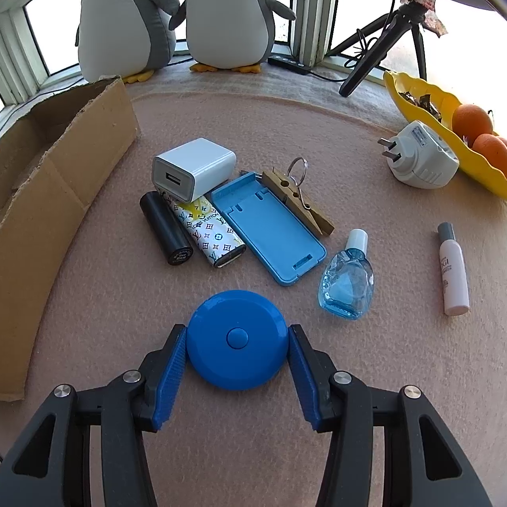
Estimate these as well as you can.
> If the robot visits the white plug adapter first and then the white USB charger, which way does it travel between them, right or left?
left
> Suppose the round blue tape measure gets towed away from the small blue bottle at 347,281. Which side of the round blue tape measure is at the front, right or left?
left
> If this photo were flipped left-to-right, would the black cylinder at 166,227 be to the right or left of the white plug adapter?
right
> If a crop mistakenly cut the black cylinder at 166,227 out of the photo, which half was kept, left or right?
right
> Which side of the photo, bottom or top, should a crop start from so that the patterned power bank disappears before the round blue tape measure?
top
> Which side of the small blue bottle at 347,281, right or left from the camera's view, is nearer to the patterned power bank for a hand to reach in?
left
